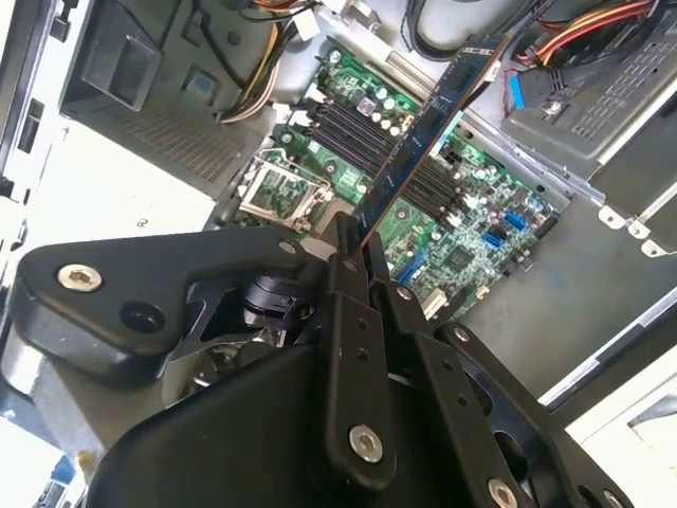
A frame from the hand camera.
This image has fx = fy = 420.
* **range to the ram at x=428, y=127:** 13.8 cm
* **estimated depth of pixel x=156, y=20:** 30.4 cm
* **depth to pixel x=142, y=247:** 8.4 cm
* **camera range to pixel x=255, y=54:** 31.7 cm
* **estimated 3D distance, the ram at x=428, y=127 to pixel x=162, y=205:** 14.5 cm
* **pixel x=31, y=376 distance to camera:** 6.8 cm
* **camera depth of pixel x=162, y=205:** 21.6 cm
